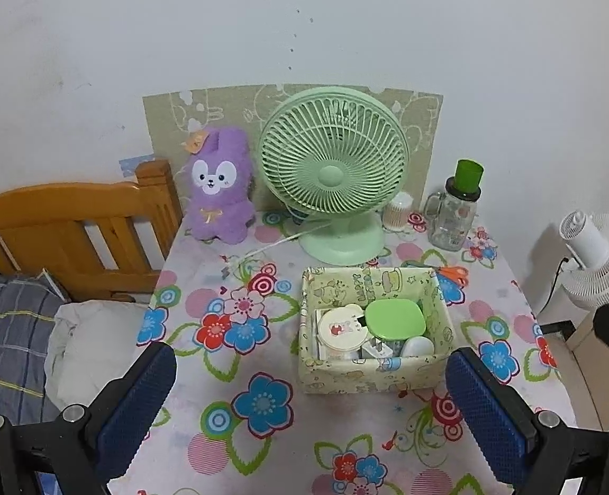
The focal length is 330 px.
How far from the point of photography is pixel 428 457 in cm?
33.6

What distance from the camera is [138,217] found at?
72.0 cm

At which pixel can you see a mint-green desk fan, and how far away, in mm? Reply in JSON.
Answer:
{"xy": [334, 171], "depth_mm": 425}

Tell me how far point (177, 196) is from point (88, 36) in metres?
0.417

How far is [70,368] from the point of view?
47.4 cm

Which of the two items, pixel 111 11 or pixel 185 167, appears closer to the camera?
pixel 111 11

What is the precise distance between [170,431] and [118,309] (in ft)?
1.076

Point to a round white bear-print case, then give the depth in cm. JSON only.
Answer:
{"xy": [342, 328], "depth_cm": 45.0}

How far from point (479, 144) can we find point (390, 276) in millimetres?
410

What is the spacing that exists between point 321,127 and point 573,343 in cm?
160.1

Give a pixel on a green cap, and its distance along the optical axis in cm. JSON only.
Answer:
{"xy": [469, 176], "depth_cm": 52.2}

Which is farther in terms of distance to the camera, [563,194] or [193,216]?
[563,194]

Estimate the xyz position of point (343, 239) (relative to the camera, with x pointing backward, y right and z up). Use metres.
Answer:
(-0.625, 0.074, 0.016)

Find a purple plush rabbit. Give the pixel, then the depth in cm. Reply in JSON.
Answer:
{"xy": [220, 185], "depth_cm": 58.2}

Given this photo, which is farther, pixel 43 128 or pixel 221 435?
pixel 43 128

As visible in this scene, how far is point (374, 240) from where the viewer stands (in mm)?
632

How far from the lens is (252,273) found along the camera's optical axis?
1.918ft

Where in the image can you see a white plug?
[376,351]

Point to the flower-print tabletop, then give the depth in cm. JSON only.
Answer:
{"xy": [252, 462], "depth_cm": 34.0}

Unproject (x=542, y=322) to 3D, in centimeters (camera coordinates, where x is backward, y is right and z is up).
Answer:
(-117.9, 109.4, -34.1)

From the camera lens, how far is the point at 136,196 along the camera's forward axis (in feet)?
2.112

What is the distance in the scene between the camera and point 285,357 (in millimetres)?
460

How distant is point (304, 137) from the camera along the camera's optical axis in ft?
1.307
